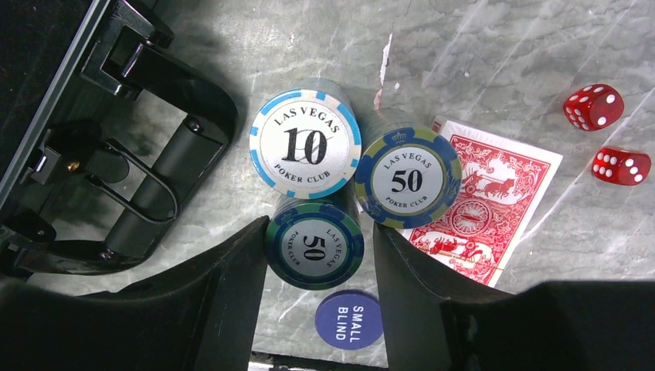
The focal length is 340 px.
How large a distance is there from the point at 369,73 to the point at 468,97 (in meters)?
0.054

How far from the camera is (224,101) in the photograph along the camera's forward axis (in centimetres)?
16.2

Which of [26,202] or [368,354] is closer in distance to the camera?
[26,202]

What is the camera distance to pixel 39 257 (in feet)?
0.559

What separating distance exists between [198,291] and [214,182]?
0.132 metres

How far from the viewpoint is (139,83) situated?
140mm

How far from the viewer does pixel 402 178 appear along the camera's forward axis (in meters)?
0.124

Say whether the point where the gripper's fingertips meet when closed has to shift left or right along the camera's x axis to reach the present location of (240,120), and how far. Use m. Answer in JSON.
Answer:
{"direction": "left", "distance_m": 0.045}

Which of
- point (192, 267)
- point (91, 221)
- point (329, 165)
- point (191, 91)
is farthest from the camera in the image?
point (91, 221)

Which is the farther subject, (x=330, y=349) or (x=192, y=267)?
(x=330, y=349)

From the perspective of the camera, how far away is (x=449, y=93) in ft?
0.581

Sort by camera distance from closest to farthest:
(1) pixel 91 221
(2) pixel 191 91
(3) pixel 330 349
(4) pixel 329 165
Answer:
(4) pixel 329 165 < (2) pixel 191 91 < (1) pixel 91 221 < (3) pixel 330 349

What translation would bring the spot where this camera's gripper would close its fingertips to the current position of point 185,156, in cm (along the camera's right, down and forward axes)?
(-6.9, -3.3, 2.0)

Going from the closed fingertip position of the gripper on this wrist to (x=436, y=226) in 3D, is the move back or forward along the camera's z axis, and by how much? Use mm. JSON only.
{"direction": "forward", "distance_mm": 34}

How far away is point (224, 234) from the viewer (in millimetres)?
207

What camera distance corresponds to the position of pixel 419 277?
81 mm

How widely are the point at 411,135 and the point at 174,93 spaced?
0.345 feet

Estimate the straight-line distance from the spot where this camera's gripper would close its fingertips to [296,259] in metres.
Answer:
0.021

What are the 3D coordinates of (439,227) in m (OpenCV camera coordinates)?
(0.058, 0.024, 0.183)

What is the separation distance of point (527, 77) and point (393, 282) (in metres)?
0.143

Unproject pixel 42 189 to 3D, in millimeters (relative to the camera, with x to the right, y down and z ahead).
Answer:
(-140, 3, 160)

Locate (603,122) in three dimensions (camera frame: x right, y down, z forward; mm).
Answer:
(133, -30, 164)

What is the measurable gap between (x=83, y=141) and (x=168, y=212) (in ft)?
0.165

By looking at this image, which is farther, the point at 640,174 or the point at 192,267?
the point at 640,174

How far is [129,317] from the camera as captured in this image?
0.153ft

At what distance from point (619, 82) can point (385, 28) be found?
4.97 inches

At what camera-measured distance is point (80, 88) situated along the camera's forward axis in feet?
0.447
